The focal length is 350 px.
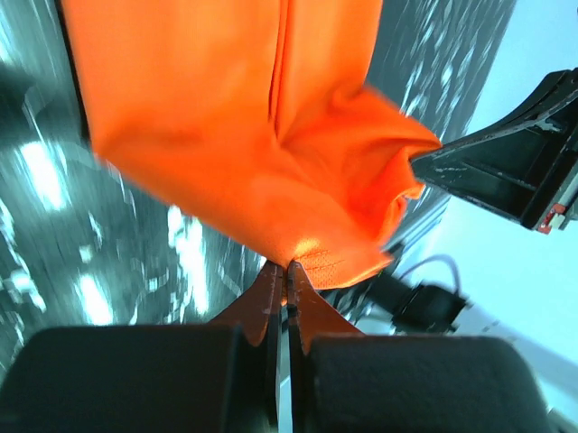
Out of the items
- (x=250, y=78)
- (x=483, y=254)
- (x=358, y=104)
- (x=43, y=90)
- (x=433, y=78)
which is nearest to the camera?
(x=43, y=90)

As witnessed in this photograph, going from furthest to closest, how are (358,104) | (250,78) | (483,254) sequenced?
(483,254)
(358,104)
(250,78)

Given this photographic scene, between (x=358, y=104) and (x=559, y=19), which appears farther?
(x=559, y=19)

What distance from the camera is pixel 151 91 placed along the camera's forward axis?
0.560 feet

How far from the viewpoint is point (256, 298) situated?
9.7cm

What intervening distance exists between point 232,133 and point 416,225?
0.533 meters

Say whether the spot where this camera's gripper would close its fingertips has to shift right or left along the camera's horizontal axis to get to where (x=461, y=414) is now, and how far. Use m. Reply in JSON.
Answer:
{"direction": "right", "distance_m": 0.016}

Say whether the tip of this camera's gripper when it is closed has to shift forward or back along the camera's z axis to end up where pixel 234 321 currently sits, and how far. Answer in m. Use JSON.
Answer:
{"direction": "back", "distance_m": 0.070}

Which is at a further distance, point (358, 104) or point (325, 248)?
point (358, 104)

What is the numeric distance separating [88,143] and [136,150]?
22 millimetres

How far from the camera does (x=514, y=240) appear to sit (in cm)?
70.1

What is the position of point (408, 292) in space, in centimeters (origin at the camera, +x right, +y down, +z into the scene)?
(18.3, 11.3, 54.3)

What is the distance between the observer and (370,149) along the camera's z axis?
24.5cm

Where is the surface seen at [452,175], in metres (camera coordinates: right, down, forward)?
(0.109, -0.030, 0.235)

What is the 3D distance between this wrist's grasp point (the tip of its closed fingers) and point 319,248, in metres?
0.021

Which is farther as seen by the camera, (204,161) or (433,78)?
(433,78)

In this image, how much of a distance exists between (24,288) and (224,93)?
0.146m

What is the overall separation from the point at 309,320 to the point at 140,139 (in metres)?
0.138

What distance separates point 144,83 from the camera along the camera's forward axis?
166 mm

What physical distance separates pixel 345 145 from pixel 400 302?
0.366m

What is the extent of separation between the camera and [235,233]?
16.8 centimetres

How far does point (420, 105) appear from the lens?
0.424 meters

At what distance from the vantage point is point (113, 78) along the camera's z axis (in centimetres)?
15.5

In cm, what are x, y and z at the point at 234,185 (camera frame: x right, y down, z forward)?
(-2.9, -1.8, 18.1)

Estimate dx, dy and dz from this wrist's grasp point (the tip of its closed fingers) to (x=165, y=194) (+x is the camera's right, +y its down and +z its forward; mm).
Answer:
(-60, -32, 25)

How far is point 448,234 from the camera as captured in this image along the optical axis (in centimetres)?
80.2

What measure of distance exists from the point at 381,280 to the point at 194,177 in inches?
17.73
